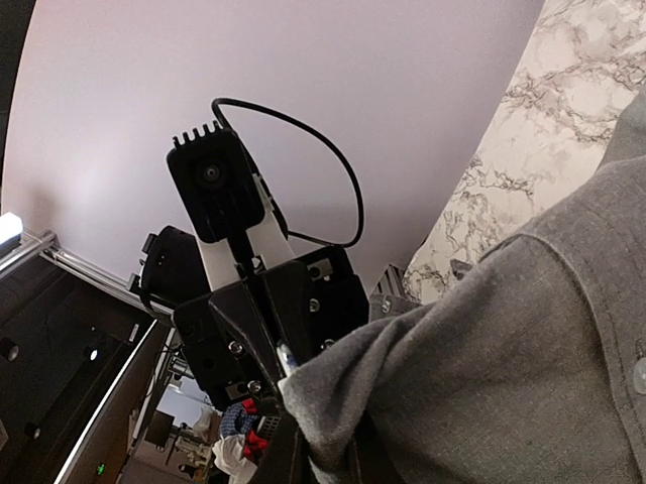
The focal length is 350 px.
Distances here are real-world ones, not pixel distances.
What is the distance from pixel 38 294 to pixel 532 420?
449.9 cm

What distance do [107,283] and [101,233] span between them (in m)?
0.116

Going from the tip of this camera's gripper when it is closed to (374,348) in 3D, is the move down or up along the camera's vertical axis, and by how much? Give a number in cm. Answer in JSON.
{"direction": "up", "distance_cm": 2.3}

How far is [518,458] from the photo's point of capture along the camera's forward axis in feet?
0.260

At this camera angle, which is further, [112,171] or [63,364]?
[63,364]

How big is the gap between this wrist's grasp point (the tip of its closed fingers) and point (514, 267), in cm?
7.4

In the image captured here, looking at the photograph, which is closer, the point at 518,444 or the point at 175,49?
the point at 518,444

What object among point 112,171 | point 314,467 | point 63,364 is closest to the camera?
point 314,467

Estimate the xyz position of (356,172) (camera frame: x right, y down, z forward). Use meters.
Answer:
(0.071, -0.113, 0.582)

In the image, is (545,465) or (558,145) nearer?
(545,465)

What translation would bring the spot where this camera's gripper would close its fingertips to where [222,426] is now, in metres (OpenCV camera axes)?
(-0.218, 0.388, 0.626)

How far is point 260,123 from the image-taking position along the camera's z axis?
1.826 ft

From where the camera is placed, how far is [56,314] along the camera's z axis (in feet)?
11.355

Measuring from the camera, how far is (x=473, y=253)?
392 millimetres

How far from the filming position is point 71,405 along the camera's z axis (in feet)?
10.812

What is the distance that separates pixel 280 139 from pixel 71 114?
1.445ft

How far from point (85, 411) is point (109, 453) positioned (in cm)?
63.5

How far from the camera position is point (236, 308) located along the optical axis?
14.2 centimetres

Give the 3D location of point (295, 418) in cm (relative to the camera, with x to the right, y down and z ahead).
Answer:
(-0.5, 4.6, 8.2)

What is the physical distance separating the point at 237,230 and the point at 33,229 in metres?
0.811

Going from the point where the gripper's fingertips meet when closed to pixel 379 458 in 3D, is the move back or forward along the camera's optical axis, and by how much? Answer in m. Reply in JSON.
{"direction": "back", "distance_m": 0.030}

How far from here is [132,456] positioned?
8.856 feet

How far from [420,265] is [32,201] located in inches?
33.10

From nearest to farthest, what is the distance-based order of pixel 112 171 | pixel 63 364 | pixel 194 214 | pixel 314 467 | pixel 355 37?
pixel 314 467
pixel 194 214
pixel 355 37
pixel 112 171
pixel 63 364

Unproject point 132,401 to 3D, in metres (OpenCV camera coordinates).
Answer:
(-2.340, 2.088, 3.720)

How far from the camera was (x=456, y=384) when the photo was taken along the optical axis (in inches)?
3.49

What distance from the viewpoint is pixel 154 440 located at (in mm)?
2749
